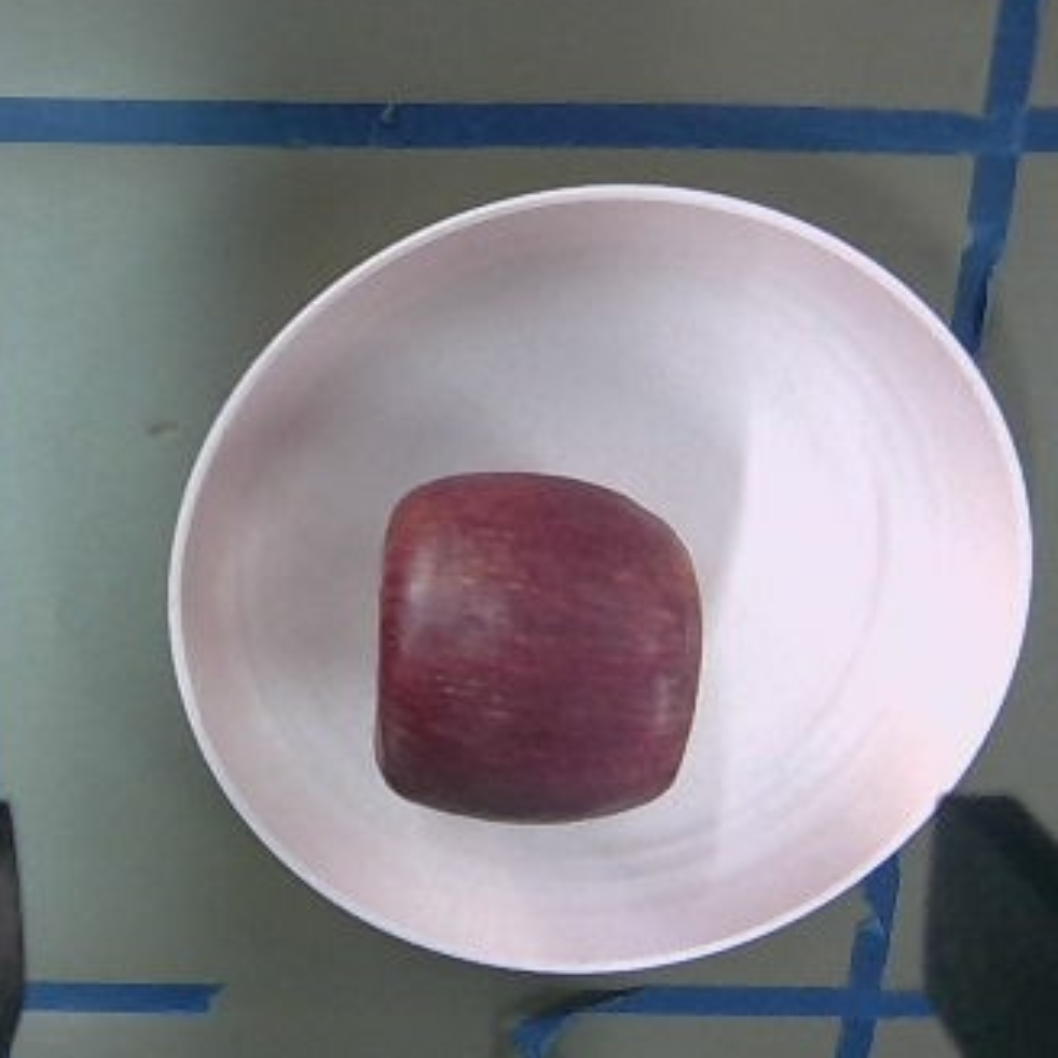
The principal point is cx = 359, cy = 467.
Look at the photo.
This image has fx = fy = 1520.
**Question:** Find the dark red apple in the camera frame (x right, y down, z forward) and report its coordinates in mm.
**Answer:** (35, 30, 295)

